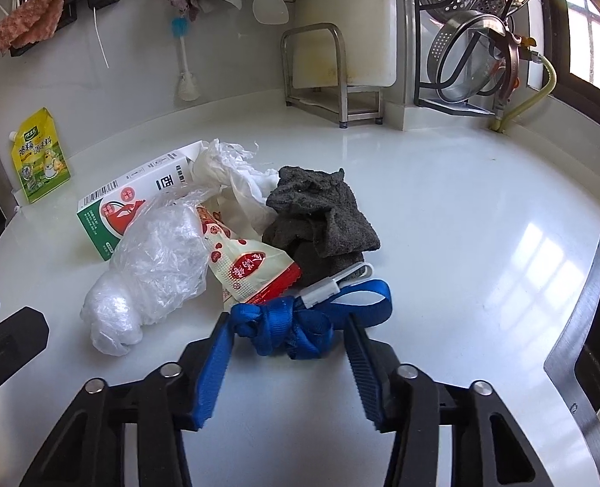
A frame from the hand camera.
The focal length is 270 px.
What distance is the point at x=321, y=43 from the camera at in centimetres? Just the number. 32.7
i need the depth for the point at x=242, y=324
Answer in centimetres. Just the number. 10.3
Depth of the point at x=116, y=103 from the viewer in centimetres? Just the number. 36.8
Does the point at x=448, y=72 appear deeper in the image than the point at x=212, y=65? No.
